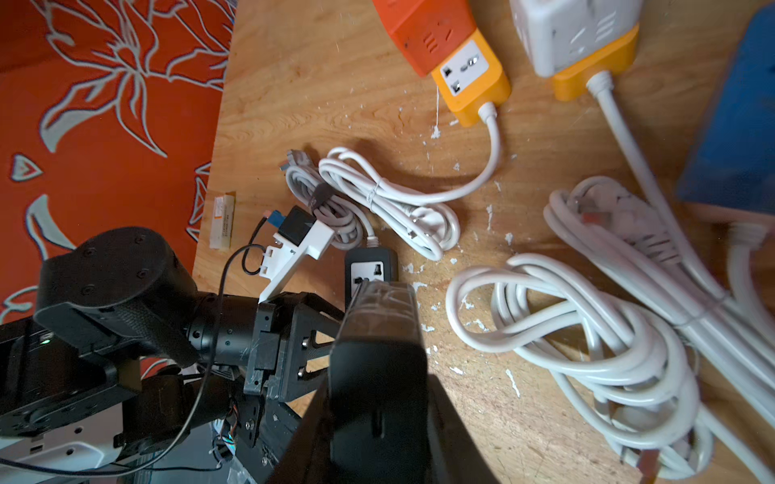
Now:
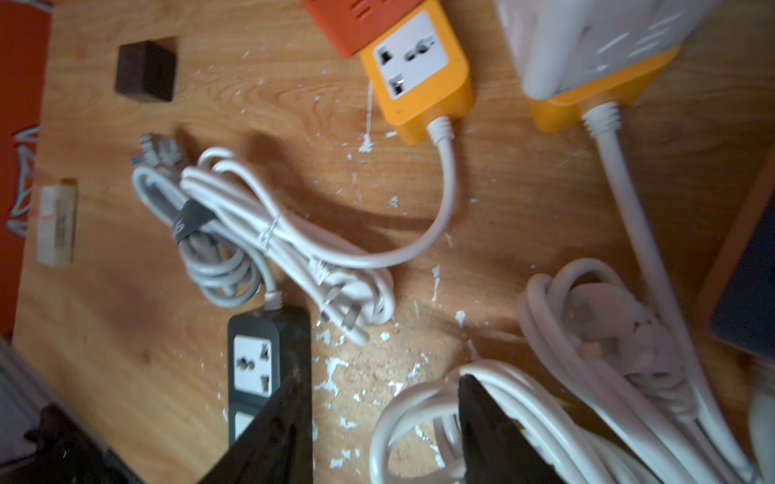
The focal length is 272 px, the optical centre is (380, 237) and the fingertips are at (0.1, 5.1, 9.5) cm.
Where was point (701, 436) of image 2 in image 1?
[683, 275]
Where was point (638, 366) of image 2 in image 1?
[623, 225]
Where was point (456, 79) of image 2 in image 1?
[494, 76]
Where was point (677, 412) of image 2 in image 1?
[663, 259]
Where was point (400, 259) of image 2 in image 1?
[461, 193]
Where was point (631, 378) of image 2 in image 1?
[625, 239]
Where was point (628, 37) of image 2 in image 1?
[587, 30]
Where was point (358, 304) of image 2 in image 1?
[434, 228]
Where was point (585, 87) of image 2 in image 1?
[577, 64]
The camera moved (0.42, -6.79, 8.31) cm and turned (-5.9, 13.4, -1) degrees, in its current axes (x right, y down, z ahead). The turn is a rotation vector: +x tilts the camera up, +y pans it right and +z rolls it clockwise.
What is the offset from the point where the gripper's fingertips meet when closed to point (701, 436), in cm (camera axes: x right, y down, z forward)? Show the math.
In image 1: (683, 275)
Lens distortion: small
With the camera's turn undone = (683, 275) rotated by (5.9, -13.4, 1) degrees = (566, 246)
Shift in y = 246 - 436 = -190 px
Pixels from centre = 246 - 237 = 9 px
Depth = (focal length * move down - pixels from centre * move ahead) / shift = (272 * (-6.79) - 9 * 8.31) / (-190) = (-1846.88 - 74.79) / (-190) = -1921.67 / (-190) = 10.1 cm
Right of the camera ≈ 12.0 cm
Down from the camera ≈ 6.9 cm
From the fingertips = (right, down, depth) - fingertips = (12.0, 6.9, 10.1) - (0.1, 5.1, 9.5) = (11.9, 1.8, 0.6) cm
Would closing now pinch that exact spot? no
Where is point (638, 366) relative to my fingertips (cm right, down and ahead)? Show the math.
In image 1: (623, 225)
Lens distortion: small
With the camera's turn undone = (623, 225) rotated by (5.9, -13.4, 1) degrees = (529, 204)
Shift in y = 204 - 366 = -162 px
Pixels from centre = 204 - 237 = -33 px
Depth = (focal length * move down - pixels from centre * move ahead) / shift = (272 * (-6.79) - (-33) * 8.31) / (-162) = (-1846.88 - (-274.23)) / (-162) = -1572.65 / (-162) = 9.7 cm
Right of the camera ≈ 9.3 cm
Down from the camera ≈ 4.4 cm
From the fingertips = (right, down, depth) - fingertips = (9.3, 4.4, 9.7) - (0.1, 5.1, 9.5) = (9.2, -0.7, 0.2) cm
Would closing now pinch that exact spot? no
